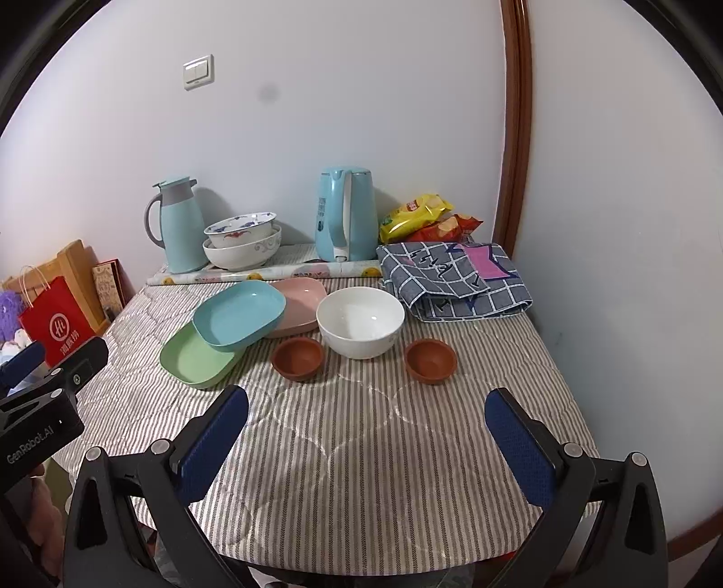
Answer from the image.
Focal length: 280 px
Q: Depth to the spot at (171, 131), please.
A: Somewhere near 49.4 cm.
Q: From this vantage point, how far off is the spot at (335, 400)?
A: 33.6 cm or so.
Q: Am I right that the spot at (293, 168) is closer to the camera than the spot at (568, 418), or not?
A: no
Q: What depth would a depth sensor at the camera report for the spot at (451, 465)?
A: About 26.3 cm.
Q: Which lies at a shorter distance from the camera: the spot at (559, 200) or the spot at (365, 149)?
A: The nearer one is the spot at (559, 200).
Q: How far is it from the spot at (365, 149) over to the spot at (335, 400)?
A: Best guess: 56.4 cm.
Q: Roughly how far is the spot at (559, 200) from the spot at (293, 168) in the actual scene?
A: Estimated: 62.7 cm.
